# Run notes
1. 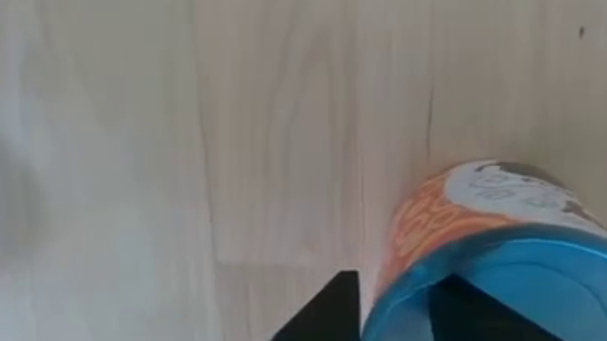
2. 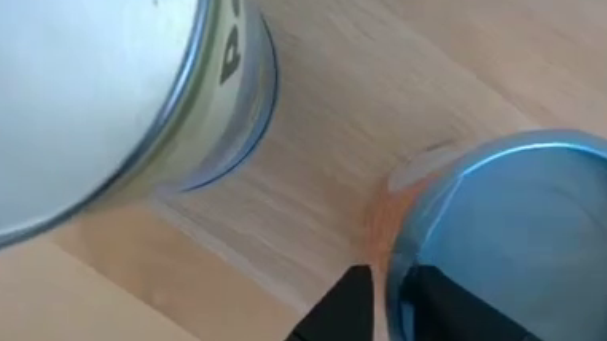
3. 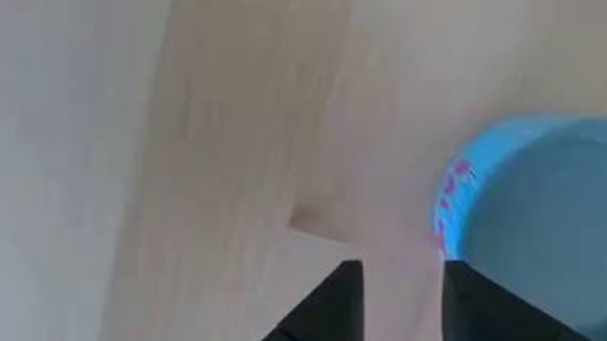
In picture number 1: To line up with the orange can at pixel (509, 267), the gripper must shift right.
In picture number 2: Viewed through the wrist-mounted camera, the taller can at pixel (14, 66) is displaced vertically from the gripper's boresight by 5.0 centimeters up.
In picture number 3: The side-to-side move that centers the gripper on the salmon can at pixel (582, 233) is 5.5 centimeters to the right.
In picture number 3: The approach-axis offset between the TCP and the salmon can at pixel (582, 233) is 3.8 centimeters.
